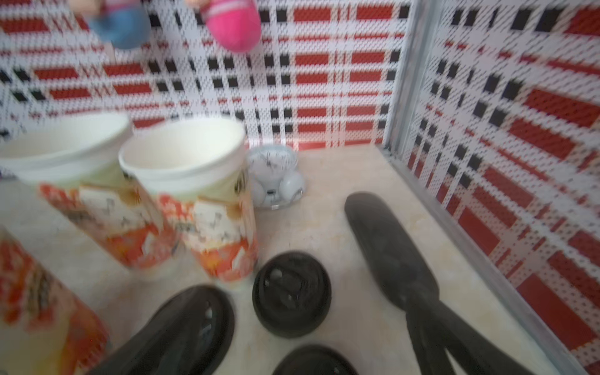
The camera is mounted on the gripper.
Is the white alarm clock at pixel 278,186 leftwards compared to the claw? Yes
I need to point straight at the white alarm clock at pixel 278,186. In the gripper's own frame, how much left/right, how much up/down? Left 0.04 meters, then down 0.07 meters
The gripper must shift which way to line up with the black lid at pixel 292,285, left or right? Left
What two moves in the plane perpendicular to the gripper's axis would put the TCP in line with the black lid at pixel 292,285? Left 0.01 meters, then down 0.11 meters
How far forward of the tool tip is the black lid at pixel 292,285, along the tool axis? 0.10 meters
